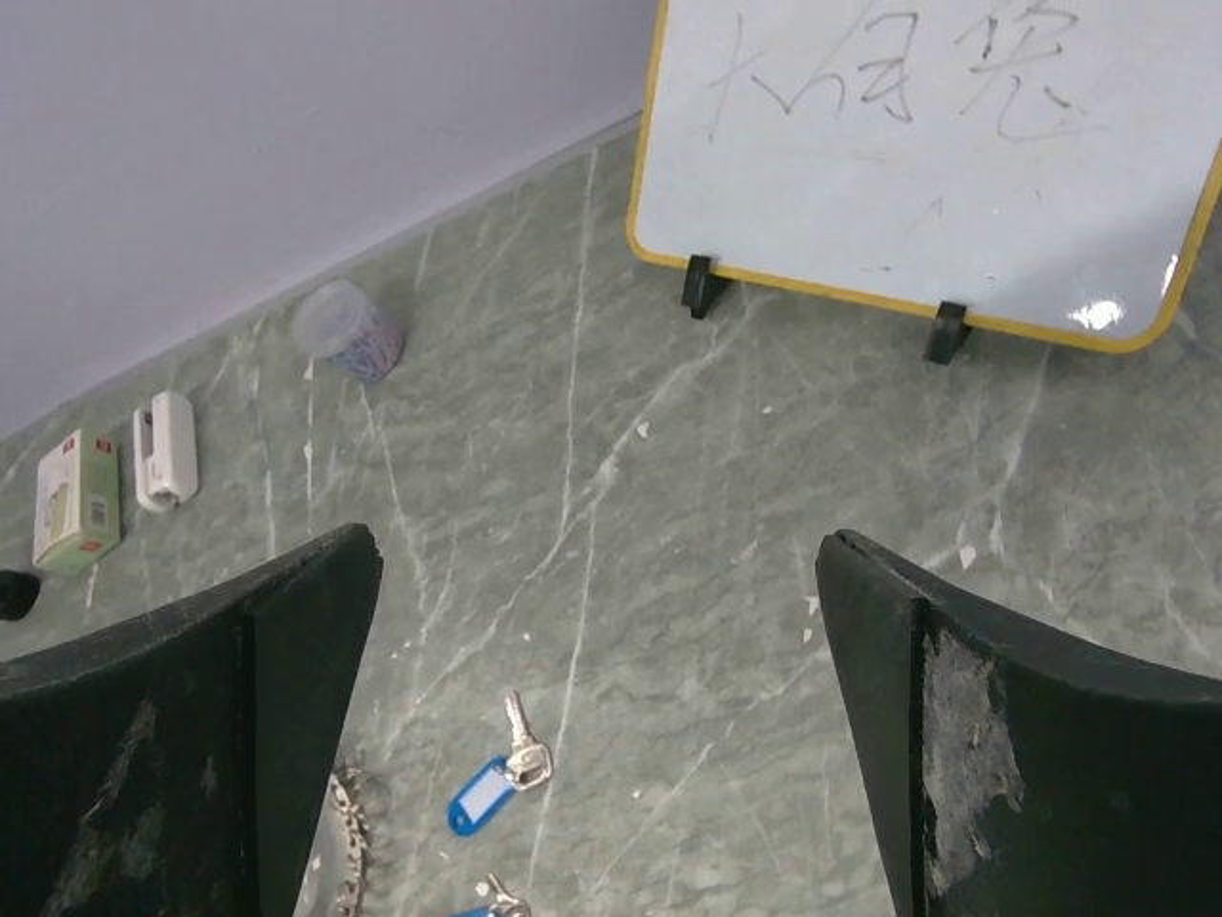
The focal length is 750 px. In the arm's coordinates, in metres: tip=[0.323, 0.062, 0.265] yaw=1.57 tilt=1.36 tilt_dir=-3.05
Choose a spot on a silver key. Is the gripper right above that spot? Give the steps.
Silver key: pixel (527, 768)
Spot straight below the gripper: (831, 703)
Gap right in the picture ~ -0.163 m
Gap up in the picture ~ -0.026 m
Picture right, in the arm's axes = (cos(yaw), sin(yaw)) = (cos(1.57), sin(1.57)) = (0.001, 1.000)
Picture up, in the arm's axes = (-sin(yaw), cos(yaw)) = (-1.000, 0.001)
Move = gap right * picture right + gap up * picture up = -0.163 * (0.001, 1.000) + (-0.026) * (-1.000, 0.001) = (0.026, -0.163) m
Goal = tip + move = (0.323, 0.062) + (0.026, -0.163) = (0.349, -0.101) m
Distance to move = sqrt(0.026**2 + (-0.163)**2) = 0.165 m
Lined up (within 0.02 m)? 0.165 >= 0.02, so no
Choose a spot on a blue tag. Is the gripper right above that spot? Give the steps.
Blue tag: pixel (489, 788)
Spot straight below the gripper: (831, 703)
Gap right in the picture ~ -0.186 m
Gap up in the picture ~ -0.036 m
Picture right, in the arm's axes = (cos(yaw), sin(yaw)) = (cos(1.57), sin(1.57)) = (0.001, 1.000)
Picture up, in the arm's axes = (-sin(yaw), cos(yaw)) = (-1.000, 0.001)
Move = gap right * picture right + gap up * picture up = -0.186 * (0.001, 1.000) + (-0.036) * (-1.000, 0.001) = (0.036, -0.186) m
Goal = tip + move = (0.323, 0.062) + (0.036, -0.186) = (0.359, -0.124) m
Distance to move = sqrt(0.036**2 + (-0.186)**2) = 0.189 m
Lined up (within 0.02 m)? 0.189 >= 0.02, so no
